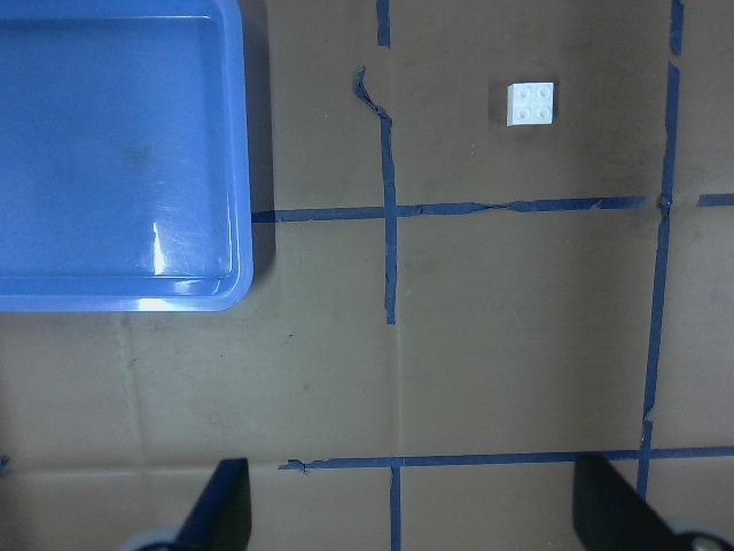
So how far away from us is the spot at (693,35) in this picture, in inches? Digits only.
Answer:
17
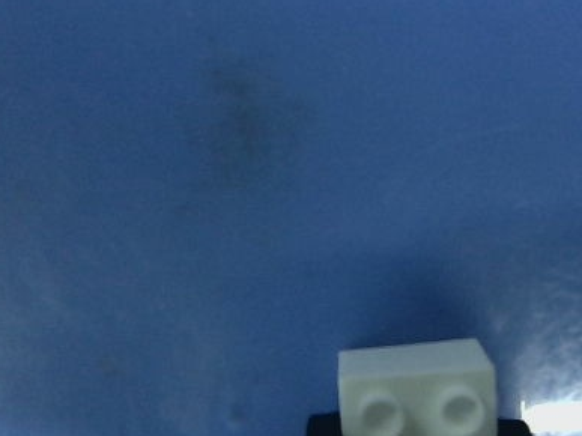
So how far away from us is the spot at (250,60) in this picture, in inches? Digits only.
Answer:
6
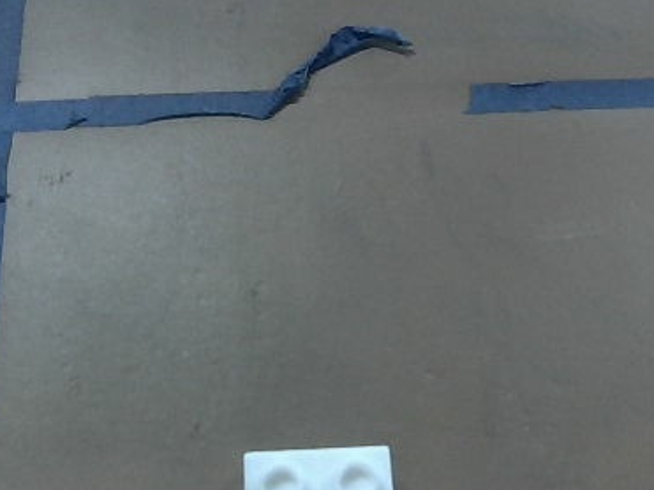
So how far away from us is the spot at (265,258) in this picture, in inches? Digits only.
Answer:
9
